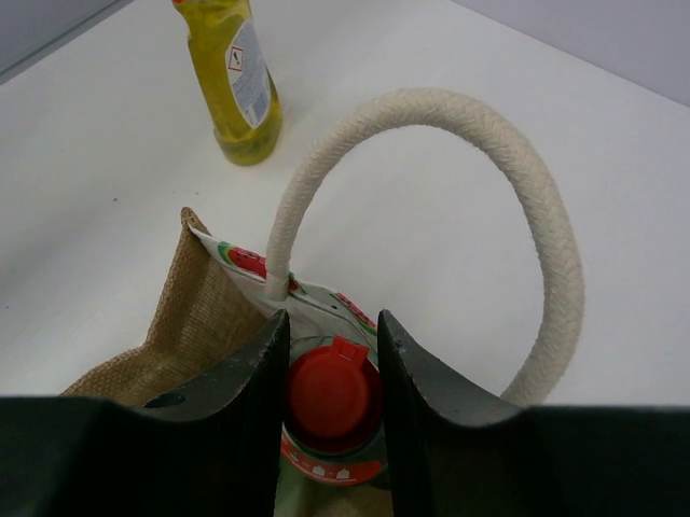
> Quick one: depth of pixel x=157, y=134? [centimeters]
Approximately 43.2 centimeters.
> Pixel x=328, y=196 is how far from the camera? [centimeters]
Approximately 39.1 centimeters.
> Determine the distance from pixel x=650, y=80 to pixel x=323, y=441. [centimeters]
Approximately 50.9 centimeters.
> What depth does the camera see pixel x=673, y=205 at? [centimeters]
Approximately 37.4 centimeters.
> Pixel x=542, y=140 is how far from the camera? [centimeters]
Approximately 41.1 centimeters.
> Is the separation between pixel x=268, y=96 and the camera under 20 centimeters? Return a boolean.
False
